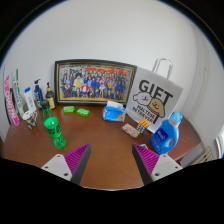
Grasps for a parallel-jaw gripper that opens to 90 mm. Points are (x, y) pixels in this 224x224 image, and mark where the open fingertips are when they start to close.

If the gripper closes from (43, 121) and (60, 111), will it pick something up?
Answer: No

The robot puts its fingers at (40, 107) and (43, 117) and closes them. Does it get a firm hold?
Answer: No

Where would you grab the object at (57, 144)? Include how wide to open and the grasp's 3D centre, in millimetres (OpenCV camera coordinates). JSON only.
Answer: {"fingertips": [[39, 114], [54, 105]], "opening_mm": 70, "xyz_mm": [-223, -7, 237]}

